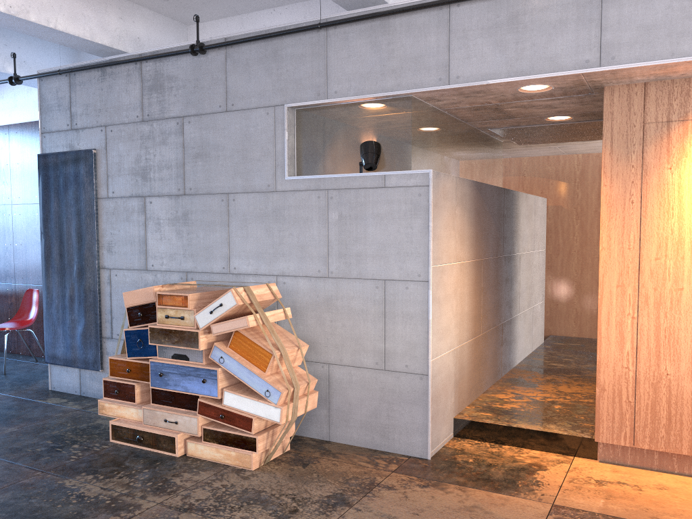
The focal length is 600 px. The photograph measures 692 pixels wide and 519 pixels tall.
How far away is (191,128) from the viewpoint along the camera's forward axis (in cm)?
532

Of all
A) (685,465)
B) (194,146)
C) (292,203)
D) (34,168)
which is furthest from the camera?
(34,168)

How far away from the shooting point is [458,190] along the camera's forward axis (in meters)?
4.87

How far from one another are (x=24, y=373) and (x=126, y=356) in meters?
3.09

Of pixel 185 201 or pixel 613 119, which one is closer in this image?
pixel 613 119

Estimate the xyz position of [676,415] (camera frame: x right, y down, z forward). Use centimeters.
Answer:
(211, 99, 413)

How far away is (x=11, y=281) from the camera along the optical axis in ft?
27.2

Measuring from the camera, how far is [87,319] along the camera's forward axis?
6023mm

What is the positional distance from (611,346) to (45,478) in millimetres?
4074

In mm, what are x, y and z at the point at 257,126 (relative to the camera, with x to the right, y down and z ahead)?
(-949, -1222, 4989)

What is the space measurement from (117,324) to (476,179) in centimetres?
383

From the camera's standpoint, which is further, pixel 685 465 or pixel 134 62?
pixel 134 62

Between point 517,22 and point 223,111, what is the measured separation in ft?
8.34

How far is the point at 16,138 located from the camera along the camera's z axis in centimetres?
804

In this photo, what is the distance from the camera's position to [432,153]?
192 inches

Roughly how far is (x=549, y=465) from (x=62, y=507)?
3.26 metres

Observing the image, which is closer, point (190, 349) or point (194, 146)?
point (190, 349)

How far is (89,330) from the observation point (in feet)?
19.8

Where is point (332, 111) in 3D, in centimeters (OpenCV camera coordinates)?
(-32, -128, 478)

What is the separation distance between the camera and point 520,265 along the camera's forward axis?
6.91 meters

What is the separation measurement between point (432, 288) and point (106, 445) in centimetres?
288

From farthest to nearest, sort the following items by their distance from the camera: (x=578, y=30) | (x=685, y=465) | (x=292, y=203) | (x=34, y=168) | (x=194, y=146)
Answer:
(x=34, y=168) → (x=194, y=146) → (x=292, y=203) → (x=685, y=465) → (x=578, y=30)

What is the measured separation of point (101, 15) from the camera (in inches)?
221
